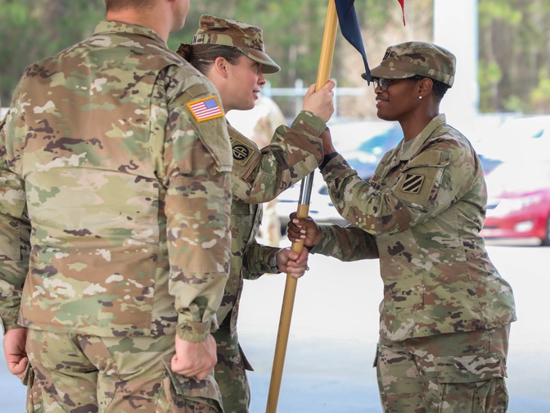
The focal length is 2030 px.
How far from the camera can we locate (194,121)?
507 cm

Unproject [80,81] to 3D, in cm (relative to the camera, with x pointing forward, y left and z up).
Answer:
(517, 49, 32)

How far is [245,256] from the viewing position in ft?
24.4

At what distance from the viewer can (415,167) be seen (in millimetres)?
7045

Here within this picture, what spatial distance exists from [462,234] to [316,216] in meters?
19.2

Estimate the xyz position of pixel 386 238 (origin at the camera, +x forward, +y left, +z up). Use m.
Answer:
(7.44, -0.41, -0.12)

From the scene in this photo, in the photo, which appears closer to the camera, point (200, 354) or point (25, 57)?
point (200, 354)

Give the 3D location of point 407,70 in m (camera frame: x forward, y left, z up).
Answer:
(7.20, -0.47, 0.48)

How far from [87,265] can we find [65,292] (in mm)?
91

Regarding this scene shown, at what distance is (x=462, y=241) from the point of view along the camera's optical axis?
23.9 feet

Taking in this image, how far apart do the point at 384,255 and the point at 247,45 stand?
98 centimetres

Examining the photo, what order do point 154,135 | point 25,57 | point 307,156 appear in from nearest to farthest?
point 154,135, point 307,156, point 25,57

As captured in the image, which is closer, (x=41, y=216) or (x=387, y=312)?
(x=41, y=216)

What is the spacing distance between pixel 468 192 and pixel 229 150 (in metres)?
2.20

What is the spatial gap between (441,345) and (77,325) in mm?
2366

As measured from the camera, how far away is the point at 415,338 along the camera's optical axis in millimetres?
7251

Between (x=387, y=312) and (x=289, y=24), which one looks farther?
(x=289, y=24)

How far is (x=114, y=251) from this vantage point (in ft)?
16.8

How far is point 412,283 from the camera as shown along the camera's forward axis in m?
7.26

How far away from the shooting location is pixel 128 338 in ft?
16.6

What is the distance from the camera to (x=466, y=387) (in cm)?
716

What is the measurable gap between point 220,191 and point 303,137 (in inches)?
57.6

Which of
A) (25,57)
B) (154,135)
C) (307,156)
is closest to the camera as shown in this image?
(154,135)
